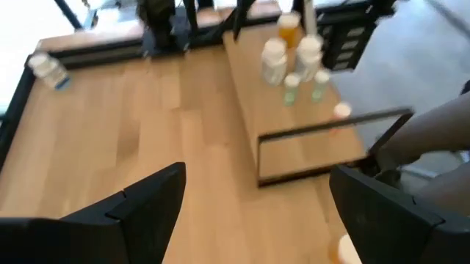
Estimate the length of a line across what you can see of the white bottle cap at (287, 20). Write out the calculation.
True span ≈ 4.8 cm
Edges: (277, 20), (299, 20)
Span in pixels = 299 - 277 = 22 px
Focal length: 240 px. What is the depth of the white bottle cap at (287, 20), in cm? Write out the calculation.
Distance = focal length * true span / span in pixels = 240 * 4.8 / 22 = 52.4 cm
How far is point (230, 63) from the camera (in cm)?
55.7
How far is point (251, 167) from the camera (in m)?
0.47
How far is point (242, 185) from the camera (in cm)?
44.6
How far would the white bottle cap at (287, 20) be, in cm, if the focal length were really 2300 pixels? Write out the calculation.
Distance = focal length * true span / span in pixels = 2300 * 4.8 / 22 = 501.8 cm
